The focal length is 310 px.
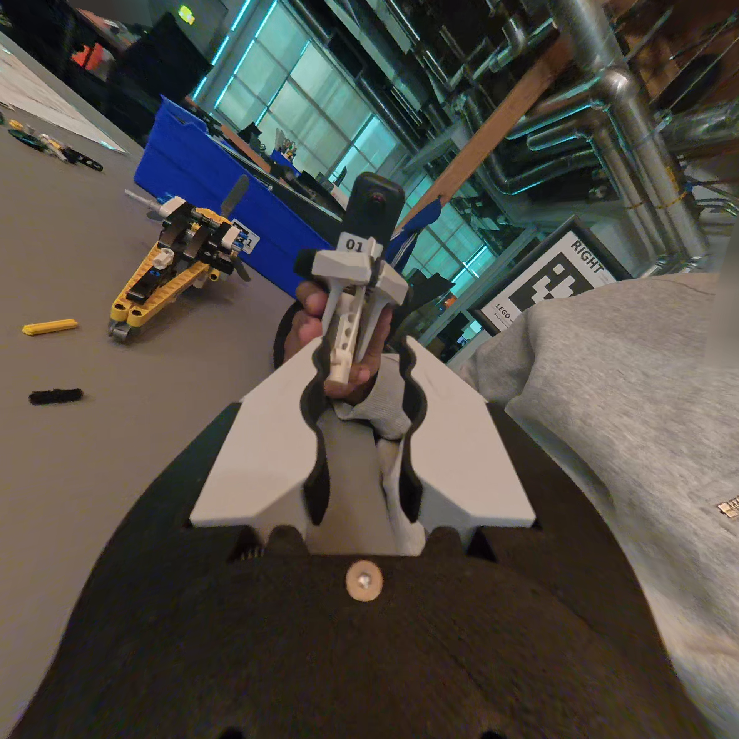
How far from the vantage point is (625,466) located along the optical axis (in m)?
0.179

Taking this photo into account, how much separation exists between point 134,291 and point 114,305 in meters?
0.013

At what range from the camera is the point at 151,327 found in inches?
8.29

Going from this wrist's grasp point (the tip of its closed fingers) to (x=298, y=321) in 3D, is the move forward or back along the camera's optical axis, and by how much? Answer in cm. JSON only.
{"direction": "forward", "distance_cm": 8.8}

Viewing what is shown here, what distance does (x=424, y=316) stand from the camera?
458.6cm

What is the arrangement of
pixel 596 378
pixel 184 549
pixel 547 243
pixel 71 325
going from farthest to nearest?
pixel 547 243 > pixel 596 378 > pixel 71 325 > pixel 184 549

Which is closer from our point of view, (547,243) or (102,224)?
(102,224)

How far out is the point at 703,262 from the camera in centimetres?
239.9

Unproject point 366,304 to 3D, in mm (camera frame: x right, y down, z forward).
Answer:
(-2, -39, 186)

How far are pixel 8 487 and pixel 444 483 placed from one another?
0.464 ft

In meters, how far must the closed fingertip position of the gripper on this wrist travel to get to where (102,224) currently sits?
0.275

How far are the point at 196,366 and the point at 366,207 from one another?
18.4cm

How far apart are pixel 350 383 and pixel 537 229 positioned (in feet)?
14.545

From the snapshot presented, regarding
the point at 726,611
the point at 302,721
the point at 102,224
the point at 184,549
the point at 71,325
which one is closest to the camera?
the point at 302,721

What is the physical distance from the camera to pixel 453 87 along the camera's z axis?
3.575 metres

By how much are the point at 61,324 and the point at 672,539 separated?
12.69 inches

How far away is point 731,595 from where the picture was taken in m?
0.133

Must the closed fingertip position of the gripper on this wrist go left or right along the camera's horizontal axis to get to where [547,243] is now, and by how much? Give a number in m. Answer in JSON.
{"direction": "right", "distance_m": 0.420}

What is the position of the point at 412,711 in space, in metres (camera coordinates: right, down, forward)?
(0.005, 0.042, 0.038)

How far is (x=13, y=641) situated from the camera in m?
0.082

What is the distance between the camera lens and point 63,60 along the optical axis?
5.174 feet

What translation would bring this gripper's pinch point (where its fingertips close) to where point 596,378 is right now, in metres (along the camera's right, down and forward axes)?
(0.166, 0.021, 0.074)

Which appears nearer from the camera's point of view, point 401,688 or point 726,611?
point 401,688

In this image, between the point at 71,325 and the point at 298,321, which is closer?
the point at 71,325

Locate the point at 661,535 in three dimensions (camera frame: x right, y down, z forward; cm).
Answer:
(14.6, 8.3, 15.5)

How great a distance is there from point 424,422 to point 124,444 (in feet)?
0.455

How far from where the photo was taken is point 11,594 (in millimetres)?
87
